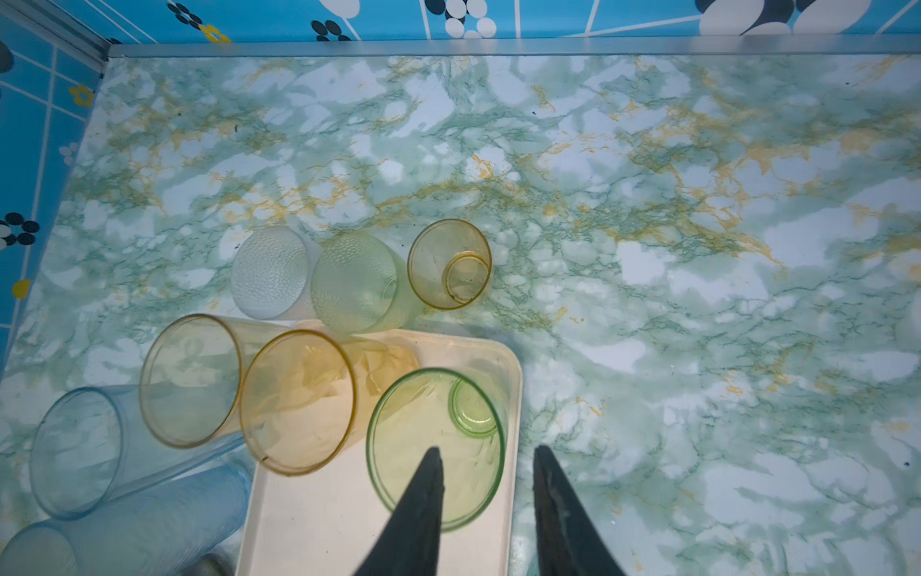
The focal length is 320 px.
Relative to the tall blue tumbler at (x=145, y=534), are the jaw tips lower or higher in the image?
Higher
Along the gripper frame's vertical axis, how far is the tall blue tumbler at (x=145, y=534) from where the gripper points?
19.4 centimetres down
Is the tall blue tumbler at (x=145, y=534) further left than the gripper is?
Yes
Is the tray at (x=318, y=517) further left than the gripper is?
Yes
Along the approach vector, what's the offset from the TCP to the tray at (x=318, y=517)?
13.0 centimetres
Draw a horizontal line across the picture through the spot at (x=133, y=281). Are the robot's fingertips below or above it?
Below
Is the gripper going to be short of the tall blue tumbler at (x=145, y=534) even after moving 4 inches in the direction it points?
No
